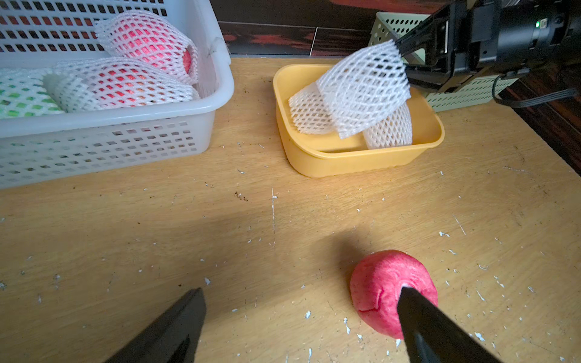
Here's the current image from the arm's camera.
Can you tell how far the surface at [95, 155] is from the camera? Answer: 197 mm
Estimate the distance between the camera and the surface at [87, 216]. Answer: 208 mm
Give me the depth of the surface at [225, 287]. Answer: 205 mm
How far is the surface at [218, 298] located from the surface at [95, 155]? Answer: 176 mm
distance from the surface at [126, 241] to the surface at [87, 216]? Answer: 49 mm
